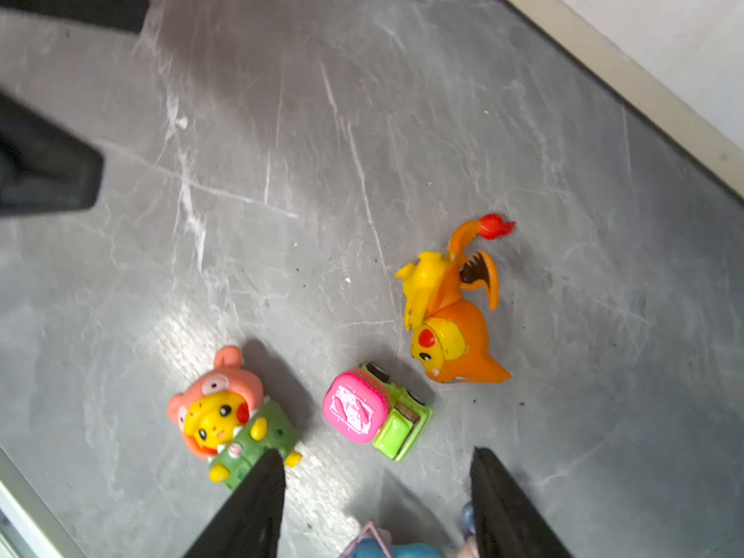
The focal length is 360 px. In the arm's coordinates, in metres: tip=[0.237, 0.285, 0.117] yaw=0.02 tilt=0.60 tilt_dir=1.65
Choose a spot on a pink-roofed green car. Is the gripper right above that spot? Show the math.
Pink-roofed green car: pixel (377, 409)
Where the gripper would land: (387, 403)
Gap right in the picture ≈ -0.005 m
Gap up in the picture ≈ -0.002 m
Picture right, in the arm's axes = (cos(yaw), sin(yaw)) = (cos(0.02), sin(0.02)) = (1.000, 0.020)
Picture up, in the arm's axes = (-sin(yaw), cos(yaw)) = (-0.020, 1.000)
Move = gap right × picture right + gap up × picture up = -0.005 × (1.000, 0.020) + (-0.002) × (-0.020, 1.000) = (-0.005, -0.002) m
Goal = tip + move = (0.237, 0.285) + (-0.005, -0.002) = (0.232, 0.283) m
Length of the move = √((-0.005)² + (-0.002)²) = 0.005 m
Lined up (within 0.02 m)? 0.005 < 0.02, so yes
